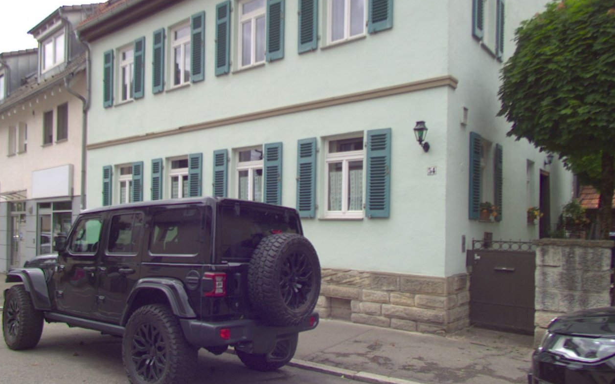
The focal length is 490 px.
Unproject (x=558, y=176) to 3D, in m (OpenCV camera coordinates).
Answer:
(6.86, -0.38, 14.69)

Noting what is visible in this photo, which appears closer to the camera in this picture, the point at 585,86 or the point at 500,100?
the point at 585,86

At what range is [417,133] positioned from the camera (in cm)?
786

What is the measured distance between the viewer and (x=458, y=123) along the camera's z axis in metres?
7.94

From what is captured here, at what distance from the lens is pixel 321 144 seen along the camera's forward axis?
8.83 m

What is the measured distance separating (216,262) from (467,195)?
17.1 ft

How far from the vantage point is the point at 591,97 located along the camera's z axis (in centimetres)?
732

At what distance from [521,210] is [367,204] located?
4.66m

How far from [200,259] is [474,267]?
5.40 meters

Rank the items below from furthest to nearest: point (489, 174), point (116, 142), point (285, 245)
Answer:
point (116, 142) > point (489, 174) > point (285, 245)

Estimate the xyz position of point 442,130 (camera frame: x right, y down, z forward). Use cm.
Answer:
(196, -87, 763)

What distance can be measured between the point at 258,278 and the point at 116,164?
9.41 meters

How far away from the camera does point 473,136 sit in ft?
27.7

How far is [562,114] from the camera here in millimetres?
7297

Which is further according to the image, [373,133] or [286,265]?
[373,133]

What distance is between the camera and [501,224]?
977 centimetres

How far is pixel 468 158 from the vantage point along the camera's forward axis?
8.34 meters

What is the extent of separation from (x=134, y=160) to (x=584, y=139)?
9331mm

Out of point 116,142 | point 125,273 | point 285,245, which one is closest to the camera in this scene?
point 285,245

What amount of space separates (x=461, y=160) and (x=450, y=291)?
2024mm

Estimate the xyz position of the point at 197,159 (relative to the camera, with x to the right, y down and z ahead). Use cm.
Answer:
(-243, -71, 1057)

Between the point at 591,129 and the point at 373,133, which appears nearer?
the point at 591,129

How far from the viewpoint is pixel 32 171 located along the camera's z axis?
15998 mm
